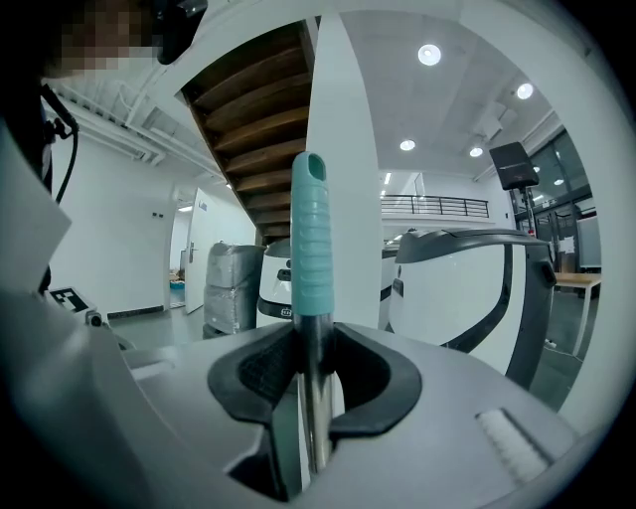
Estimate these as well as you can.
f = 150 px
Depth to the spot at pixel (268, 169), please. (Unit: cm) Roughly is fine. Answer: 151 cm.
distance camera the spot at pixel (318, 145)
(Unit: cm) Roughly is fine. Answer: 19 cm.
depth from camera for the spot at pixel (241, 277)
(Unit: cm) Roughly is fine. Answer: 127 cm.
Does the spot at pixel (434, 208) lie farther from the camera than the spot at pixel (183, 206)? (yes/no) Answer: Yes.
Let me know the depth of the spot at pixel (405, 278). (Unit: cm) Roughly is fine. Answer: 52 cm.
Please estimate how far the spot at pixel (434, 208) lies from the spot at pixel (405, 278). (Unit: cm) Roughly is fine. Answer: 613 cm.
